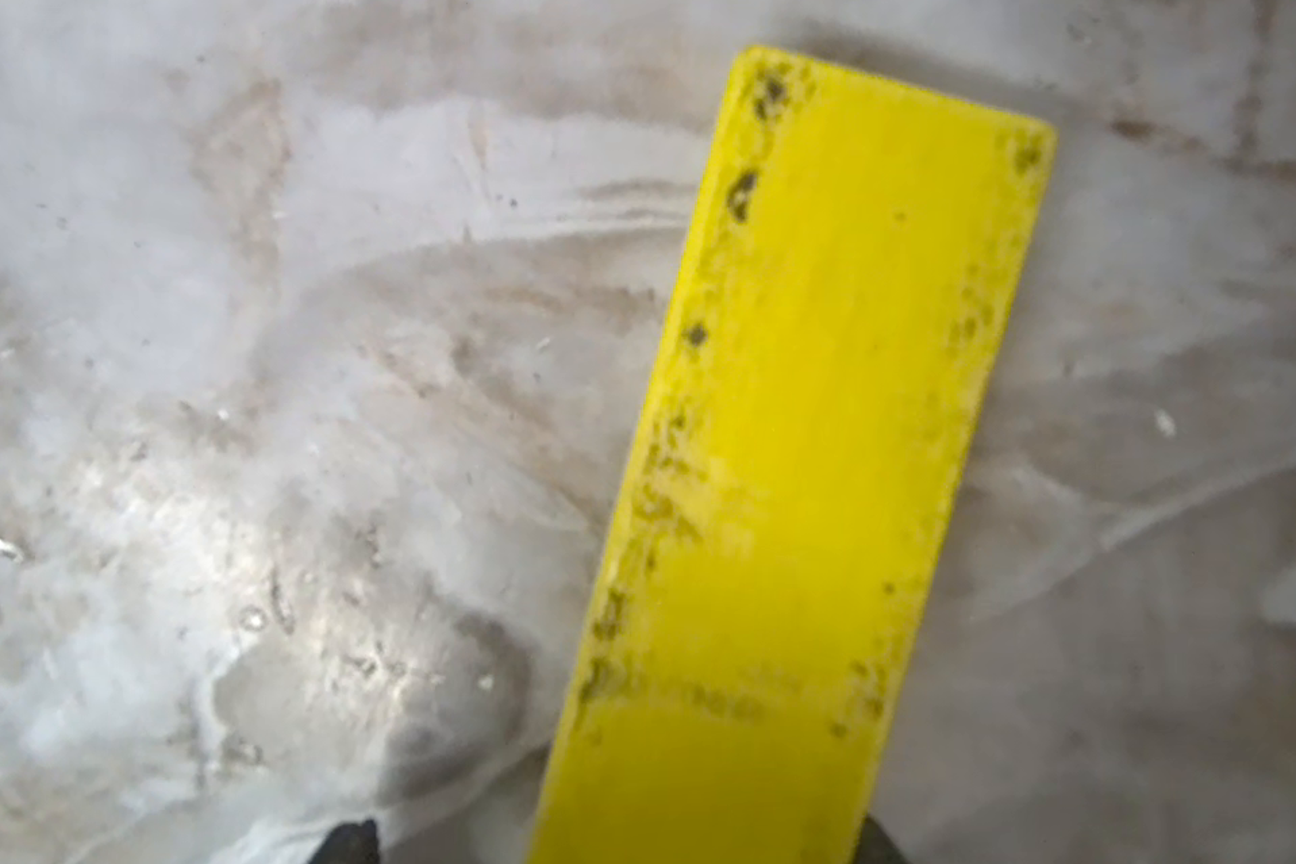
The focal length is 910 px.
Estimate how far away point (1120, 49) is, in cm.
9.0
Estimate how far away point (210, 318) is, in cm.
9.9
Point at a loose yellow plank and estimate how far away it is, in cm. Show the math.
Position in the image: (789, 560)
Edges: (608, 534), (919, 623)
Span in pixels = √((919 − 608)² + (623 − 534)²) = 323 px
True span ≈ 2.9 cm
Distance = focal length × true span ÷ span in pixels = 910 × 2.9 ÷ 323 = 8.2 cm
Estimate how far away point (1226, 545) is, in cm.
9.2
